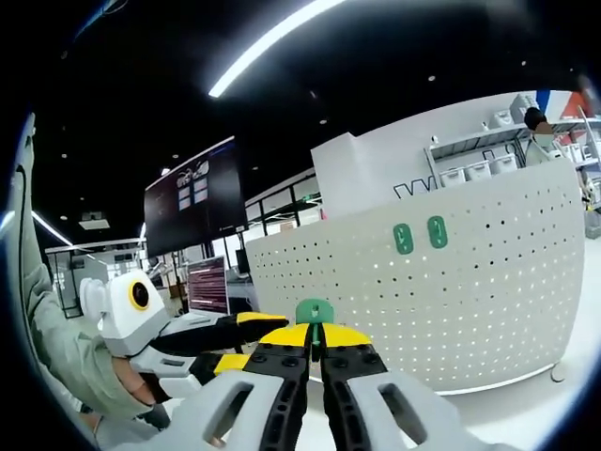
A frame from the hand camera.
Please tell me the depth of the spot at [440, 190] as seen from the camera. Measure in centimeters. about 22 centimeters
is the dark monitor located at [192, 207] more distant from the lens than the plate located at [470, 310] yes
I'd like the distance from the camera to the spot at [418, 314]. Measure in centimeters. about 25 centimeters
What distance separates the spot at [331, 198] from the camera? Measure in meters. about 2.94 meters
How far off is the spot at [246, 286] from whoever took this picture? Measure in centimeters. about 257 centimeters
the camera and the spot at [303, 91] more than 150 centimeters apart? yes
